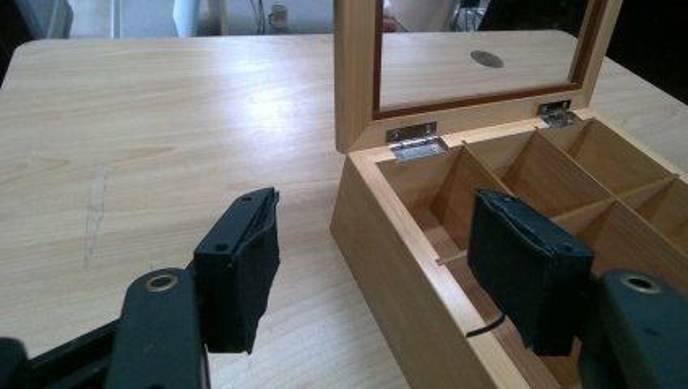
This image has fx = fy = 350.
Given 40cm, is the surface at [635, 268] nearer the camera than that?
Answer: Yes.
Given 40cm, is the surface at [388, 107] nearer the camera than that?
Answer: Yes.
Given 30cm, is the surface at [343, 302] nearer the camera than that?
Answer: Yes.
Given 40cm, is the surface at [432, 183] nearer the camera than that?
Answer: Yes.
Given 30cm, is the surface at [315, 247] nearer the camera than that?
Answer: Yes.
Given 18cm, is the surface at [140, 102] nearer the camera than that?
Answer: No.
